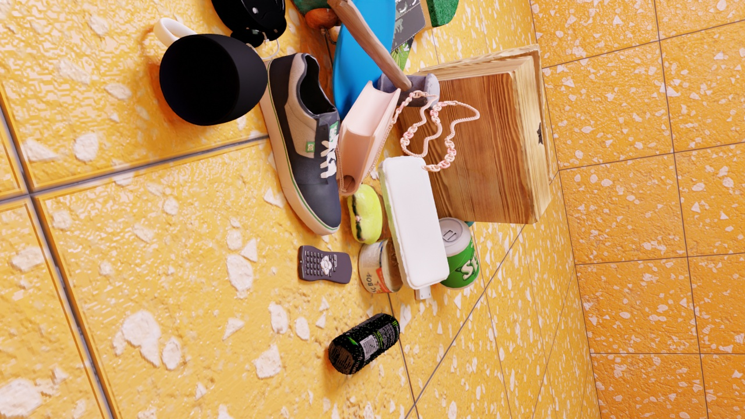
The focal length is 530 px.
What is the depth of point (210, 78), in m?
0.49
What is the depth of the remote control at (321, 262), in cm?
72.6
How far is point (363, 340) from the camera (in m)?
0.72
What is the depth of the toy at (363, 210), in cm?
81.3
